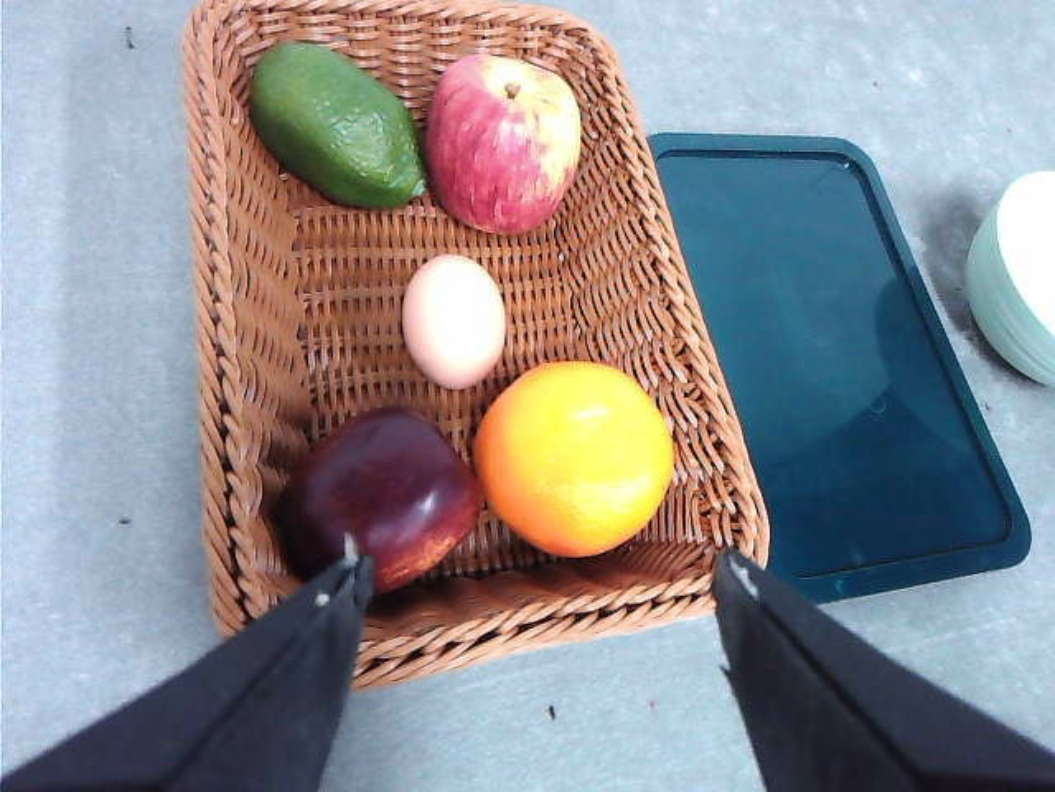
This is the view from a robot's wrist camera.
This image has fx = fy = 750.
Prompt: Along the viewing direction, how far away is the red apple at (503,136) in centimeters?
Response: 31.4cm.

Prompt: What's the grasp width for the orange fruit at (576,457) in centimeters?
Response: 7.3cm.

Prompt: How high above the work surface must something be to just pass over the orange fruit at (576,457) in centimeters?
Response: 7.5cm.

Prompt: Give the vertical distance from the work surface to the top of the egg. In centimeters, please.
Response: 5.2cm.

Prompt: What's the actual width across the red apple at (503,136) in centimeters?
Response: 6.7cm.

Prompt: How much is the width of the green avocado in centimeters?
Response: 5.3cm.

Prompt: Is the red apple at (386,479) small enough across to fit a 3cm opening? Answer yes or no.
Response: No.

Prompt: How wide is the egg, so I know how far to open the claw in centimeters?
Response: 4.2cm.

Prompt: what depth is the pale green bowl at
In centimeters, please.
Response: 40.0cm.

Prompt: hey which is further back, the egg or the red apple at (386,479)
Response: The egg.

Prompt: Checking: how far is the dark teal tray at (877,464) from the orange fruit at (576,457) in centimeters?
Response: 20.1cm.

